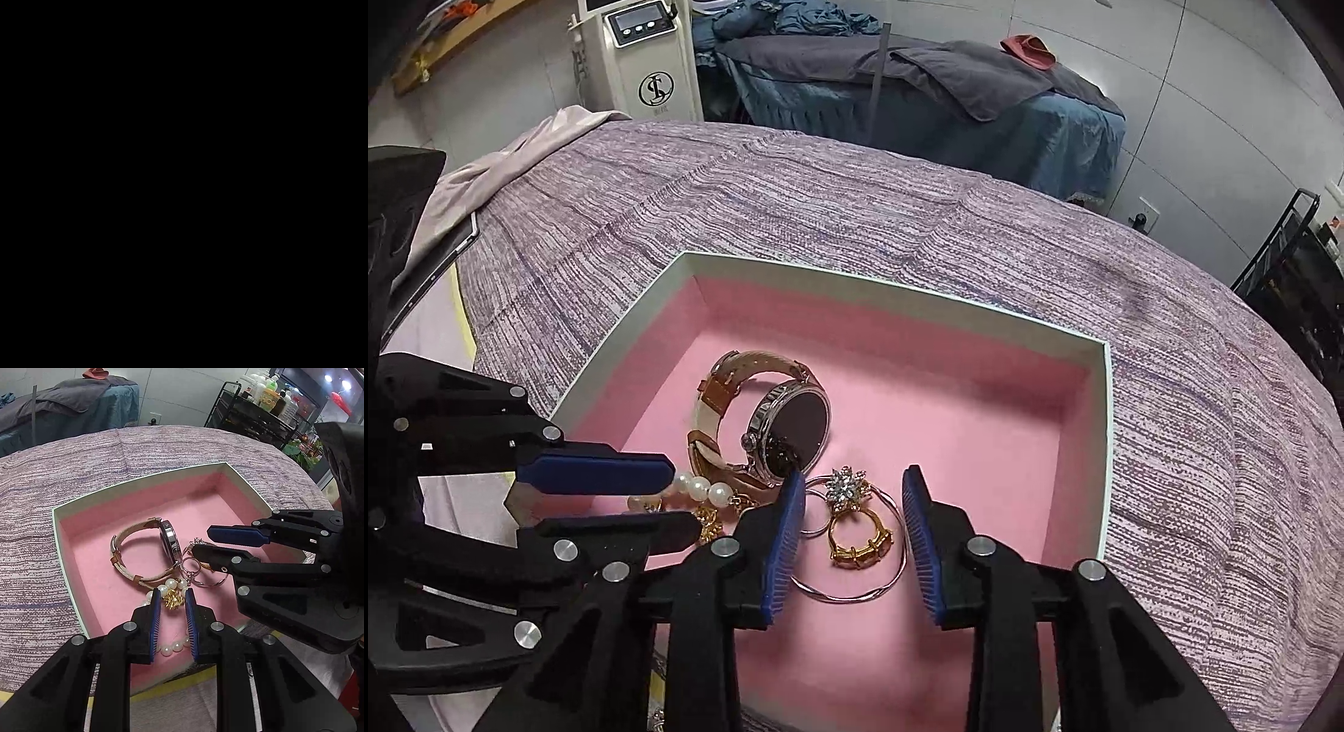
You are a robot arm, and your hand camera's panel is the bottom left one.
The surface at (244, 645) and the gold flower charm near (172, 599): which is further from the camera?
the gold flower charm near (172, 599)
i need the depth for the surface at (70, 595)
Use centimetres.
8.5 cm
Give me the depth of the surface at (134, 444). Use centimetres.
24.5 cm
